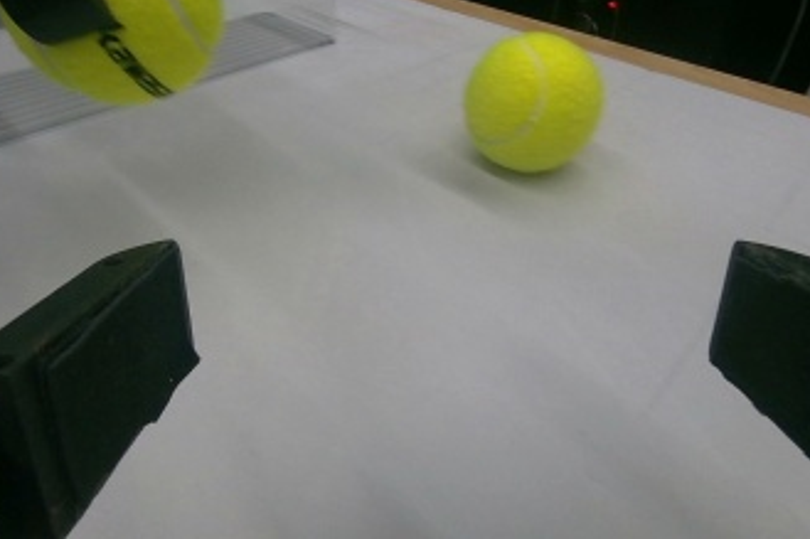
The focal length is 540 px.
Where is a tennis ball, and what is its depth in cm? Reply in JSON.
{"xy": [535, 84], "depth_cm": 23.1}
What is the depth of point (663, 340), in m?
0.190
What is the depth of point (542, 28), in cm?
49.5
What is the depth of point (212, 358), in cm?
17.7
